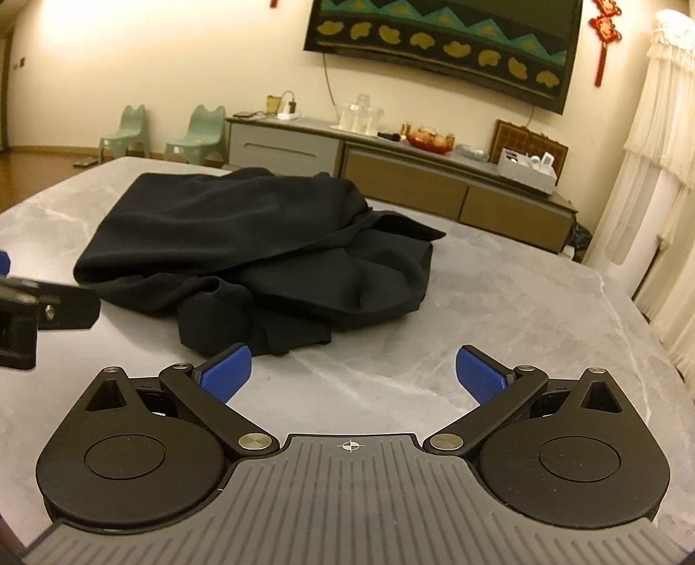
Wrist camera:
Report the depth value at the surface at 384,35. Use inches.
About 50.2 in
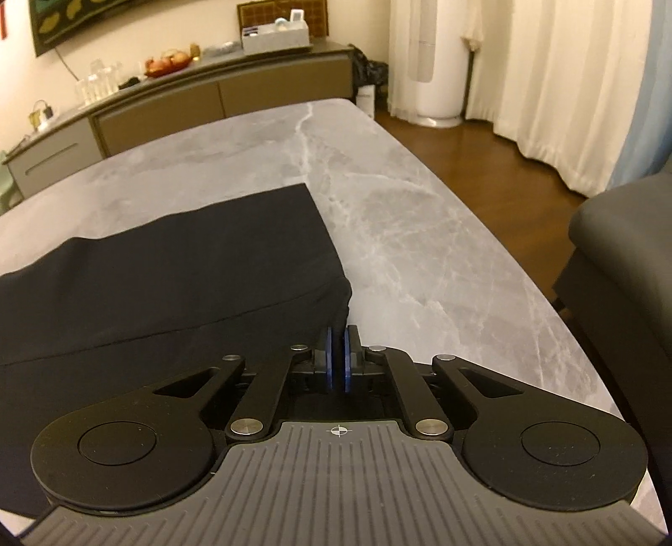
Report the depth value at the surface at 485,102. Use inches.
About 51.5 in
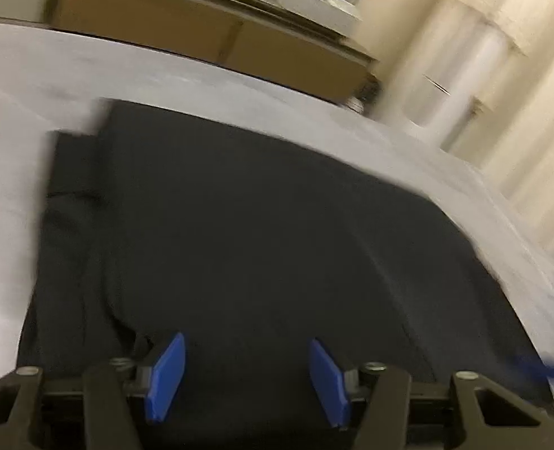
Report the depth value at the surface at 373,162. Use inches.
About 15.8 in
